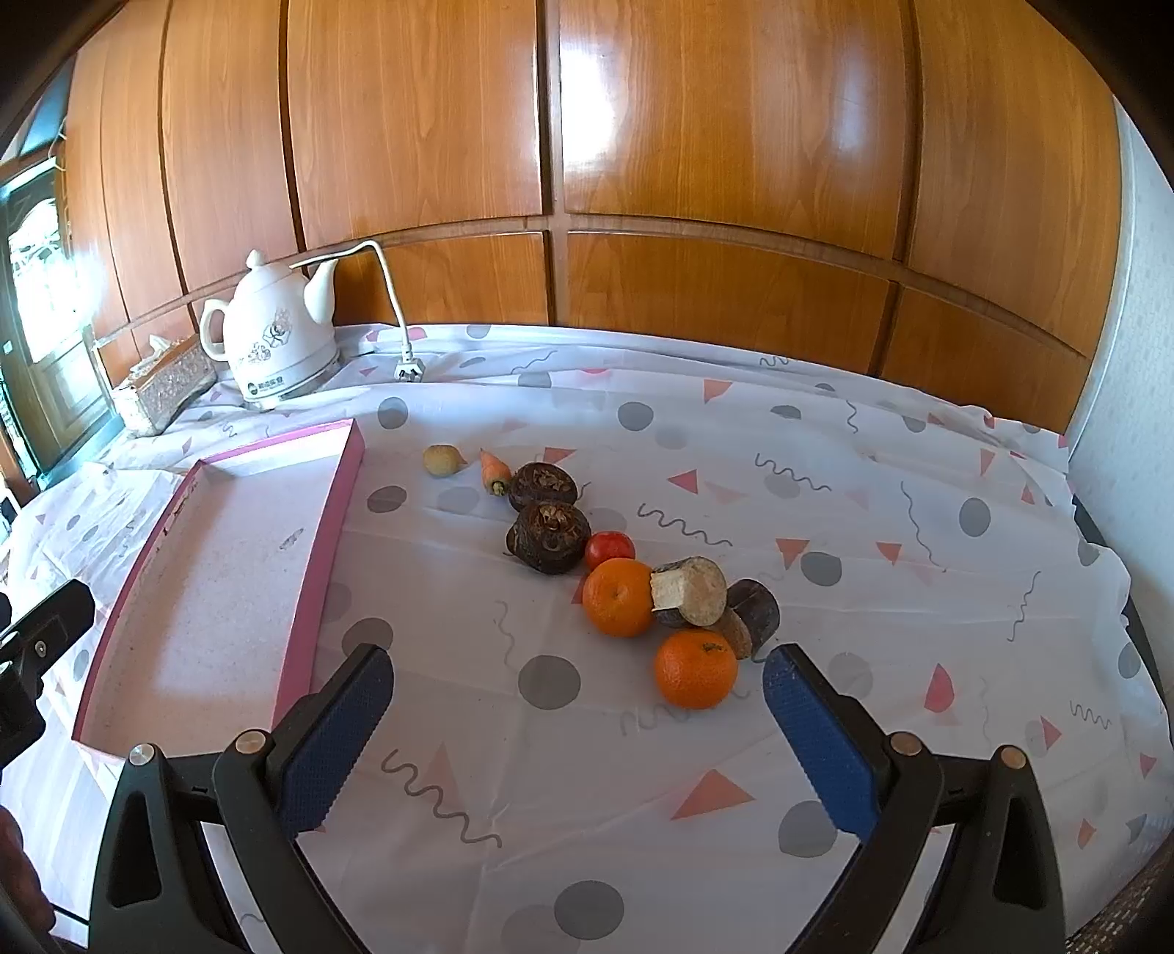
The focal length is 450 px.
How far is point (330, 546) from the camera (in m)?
0.27
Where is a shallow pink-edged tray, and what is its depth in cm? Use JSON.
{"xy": [334, 505], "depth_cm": 28.2}
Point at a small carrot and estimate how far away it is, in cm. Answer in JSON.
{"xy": [493, 470], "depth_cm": 31.8}
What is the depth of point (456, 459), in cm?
33.6
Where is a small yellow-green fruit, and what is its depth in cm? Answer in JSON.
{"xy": [442, 459], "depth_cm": 33.2}
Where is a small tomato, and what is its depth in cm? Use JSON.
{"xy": [610, 547], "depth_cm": 25.5}
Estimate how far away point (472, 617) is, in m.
0.24
